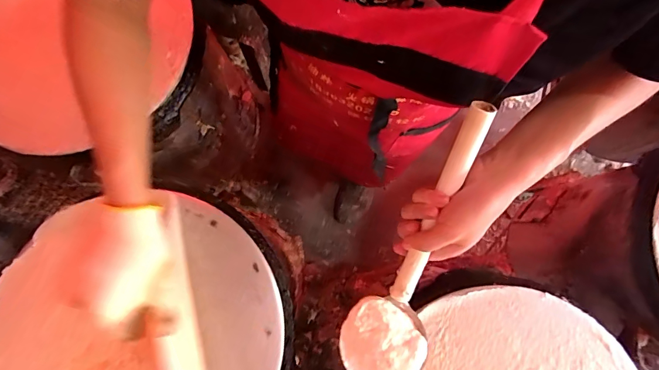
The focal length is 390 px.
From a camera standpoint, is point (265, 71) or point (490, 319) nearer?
point (490, 319)

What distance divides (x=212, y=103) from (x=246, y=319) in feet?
1.36

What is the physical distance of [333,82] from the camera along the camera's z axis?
0.48 meters

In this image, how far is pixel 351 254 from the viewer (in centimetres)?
137.5

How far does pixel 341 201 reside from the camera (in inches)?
53.37

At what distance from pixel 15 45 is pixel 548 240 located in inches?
40.18

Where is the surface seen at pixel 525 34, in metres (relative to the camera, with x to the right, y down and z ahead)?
(0.131, -0.101, 0.253)

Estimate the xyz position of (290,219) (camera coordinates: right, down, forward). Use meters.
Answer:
(-0.134, 0.118, 1.402)

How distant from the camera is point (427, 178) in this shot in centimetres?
148.6

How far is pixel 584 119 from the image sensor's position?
318 millimetres

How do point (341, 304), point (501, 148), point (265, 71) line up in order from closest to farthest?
point (501, 148)
point (341, 304)
point (265, 71)

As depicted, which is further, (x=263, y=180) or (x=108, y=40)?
(x=263, y=180)

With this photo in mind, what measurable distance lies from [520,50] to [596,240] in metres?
0.56

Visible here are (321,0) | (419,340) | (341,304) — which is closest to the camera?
(321,0)

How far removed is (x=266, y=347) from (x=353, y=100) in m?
0.34

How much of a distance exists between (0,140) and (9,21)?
19.3 centimetres

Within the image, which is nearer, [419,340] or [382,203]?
[419,340]

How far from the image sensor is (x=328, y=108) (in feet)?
1.83

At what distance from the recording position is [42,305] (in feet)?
1.74

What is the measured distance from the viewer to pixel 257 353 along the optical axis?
0.52m

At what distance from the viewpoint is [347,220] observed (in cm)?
133.9

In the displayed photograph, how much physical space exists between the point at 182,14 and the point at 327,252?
3.096 feet

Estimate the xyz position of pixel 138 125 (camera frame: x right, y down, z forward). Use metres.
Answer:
(-0.184, -0.058, 0.385)
